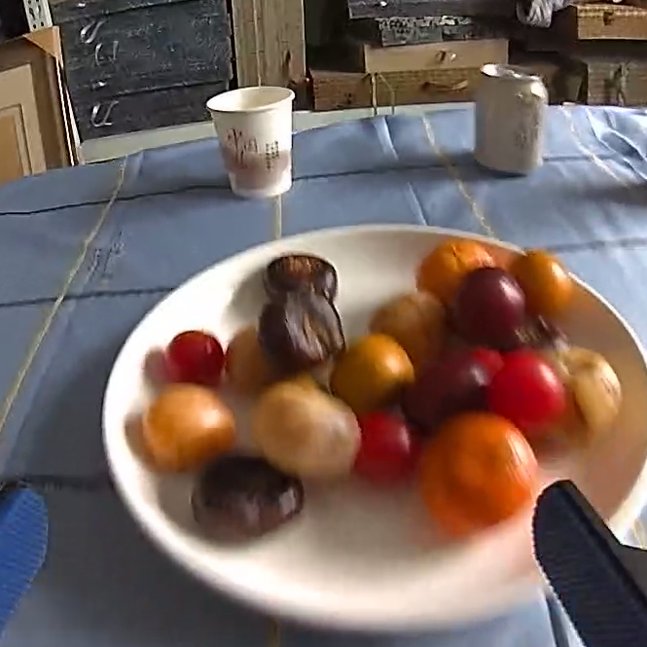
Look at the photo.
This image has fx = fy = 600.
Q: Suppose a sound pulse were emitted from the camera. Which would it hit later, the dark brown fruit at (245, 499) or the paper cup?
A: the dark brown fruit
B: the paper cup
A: B
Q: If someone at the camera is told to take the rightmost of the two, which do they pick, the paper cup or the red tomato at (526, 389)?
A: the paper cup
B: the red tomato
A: B
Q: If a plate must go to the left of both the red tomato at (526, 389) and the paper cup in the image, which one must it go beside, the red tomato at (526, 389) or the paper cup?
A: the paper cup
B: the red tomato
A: A
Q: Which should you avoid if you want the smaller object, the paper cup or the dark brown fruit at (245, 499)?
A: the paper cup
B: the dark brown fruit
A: A
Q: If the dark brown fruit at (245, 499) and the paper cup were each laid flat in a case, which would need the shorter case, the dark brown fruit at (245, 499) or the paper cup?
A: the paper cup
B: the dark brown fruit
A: B
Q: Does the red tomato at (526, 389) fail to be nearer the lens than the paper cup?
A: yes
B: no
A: B
